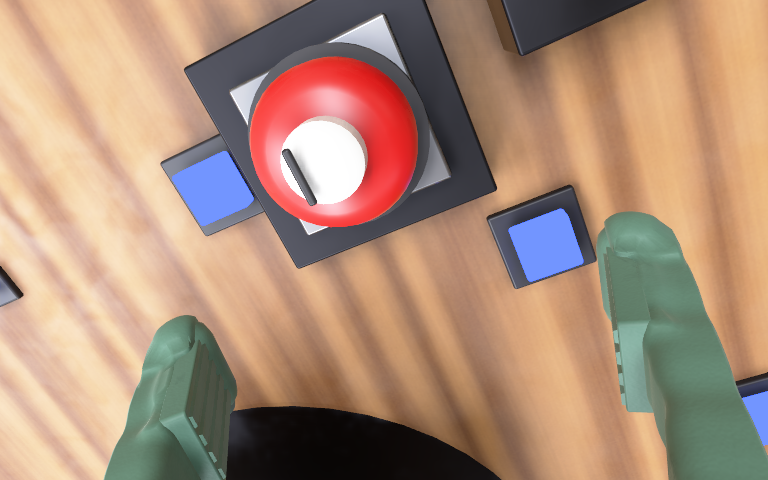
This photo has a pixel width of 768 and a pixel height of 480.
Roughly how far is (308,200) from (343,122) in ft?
0.119

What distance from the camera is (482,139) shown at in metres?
0.298

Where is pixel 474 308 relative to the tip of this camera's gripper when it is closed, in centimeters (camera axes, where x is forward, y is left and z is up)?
(21.0, -5.7, -2.8)

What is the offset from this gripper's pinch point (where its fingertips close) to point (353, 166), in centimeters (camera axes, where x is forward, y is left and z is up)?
(7.3, 1.7, 5.0)

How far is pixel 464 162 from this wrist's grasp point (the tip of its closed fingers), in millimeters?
160

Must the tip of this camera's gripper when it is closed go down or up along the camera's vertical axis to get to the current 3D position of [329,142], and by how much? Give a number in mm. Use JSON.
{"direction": "up", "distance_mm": 59}

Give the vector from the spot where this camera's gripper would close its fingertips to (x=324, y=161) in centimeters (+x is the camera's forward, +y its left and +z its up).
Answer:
(7.1, 2.9, 5.1)

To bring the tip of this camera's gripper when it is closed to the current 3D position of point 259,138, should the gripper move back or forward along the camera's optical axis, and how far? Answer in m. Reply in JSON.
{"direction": "forward", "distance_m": 0.092}

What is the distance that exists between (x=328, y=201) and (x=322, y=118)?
0.035 metres

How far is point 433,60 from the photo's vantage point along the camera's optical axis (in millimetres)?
256

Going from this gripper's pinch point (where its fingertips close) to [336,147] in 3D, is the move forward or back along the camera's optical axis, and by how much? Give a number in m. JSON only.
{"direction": "forward", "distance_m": 0.070}

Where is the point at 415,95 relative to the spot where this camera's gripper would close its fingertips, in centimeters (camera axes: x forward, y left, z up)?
(10.7, -1.0, 8.9)

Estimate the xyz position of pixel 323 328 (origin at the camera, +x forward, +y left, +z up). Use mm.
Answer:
(359, 43, -63)

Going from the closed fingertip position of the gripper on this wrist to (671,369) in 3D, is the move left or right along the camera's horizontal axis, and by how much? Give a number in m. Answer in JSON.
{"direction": "right", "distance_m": 0.041}

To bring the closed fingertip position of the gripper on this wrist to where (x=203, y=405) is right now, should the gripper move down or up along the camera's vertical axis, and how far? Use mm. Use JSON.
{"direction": "down", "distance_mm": 18}

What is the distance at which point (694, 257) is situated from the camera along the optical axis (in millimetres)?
319

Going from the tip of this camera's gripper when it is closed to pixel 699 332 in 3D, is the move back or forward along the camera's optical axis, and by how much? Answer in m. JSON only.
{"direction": "back", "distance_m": 0.050}

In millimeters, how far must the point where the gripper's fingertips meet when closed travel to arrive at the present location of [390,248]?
196

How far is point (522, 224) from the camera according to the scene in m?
0.308

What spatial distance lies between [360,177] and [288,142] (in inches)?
1.30
